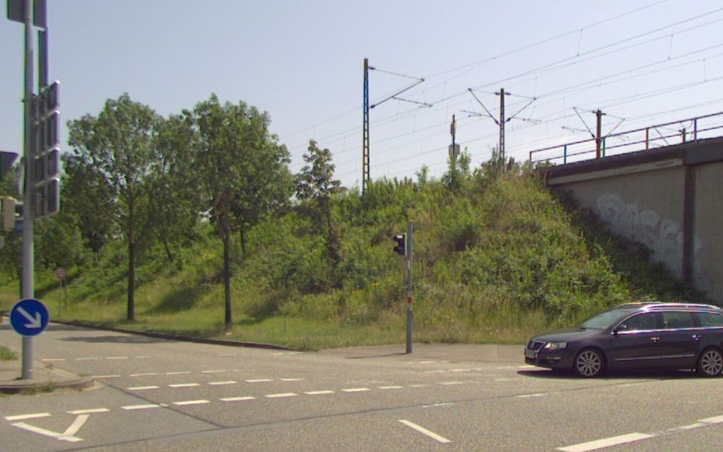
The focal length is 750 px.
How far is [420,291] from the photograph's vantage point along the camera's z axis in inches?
1038

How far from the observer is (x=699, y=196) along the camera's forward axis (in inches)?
1094

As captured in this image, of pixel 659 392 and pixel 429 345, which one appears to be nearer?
pixel 659 392

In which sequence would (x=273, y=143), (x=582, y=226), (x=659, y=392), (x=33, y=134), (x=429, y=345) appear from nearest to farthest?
(x=659, y=392), (x=33, y=134), (x=429, y=345), (x=273, y=143), (x=582, y=226)

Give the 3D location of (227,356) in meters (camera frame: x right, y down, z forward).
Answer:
(-3.23, 3.04, 17.90)

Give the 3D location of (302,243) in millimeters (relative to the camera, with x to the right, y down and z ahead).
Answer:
(-3341, 1006, 42991)

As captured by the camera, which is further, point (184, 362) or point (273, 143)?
point (273, 143)

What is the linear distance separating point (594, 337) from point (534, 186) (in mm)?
19221

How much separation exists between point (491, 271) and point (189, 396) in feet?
58.5

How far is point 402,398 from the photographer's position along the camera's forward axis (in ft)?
34.5

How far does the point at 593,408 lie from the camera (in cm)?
980

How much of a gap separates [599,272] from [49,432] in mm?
21648

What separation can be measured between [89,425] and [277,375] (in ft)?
18.5

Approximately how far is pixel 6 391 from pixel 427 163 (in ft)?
102

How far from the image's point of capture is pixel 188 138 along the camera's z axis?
26044mm

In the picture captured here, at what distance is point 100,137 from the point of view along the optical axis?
110 feet

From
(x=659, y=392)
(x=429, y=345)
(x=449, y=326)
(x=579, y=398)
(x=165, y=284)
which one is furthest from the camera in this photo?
(x=165, y=284)

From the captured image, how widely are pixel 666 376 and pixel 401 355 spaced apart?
6.80 meters

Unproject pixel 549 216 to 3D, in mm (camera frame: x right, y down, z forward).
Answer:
(7736, -366, 30490)

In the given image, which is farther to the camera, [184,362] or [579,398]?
[184,362]

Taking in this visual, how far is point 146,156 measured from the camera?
3375cm

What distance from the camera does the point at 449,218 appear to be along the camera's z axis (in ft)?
99.5

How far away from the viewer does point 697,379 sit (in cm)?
1381
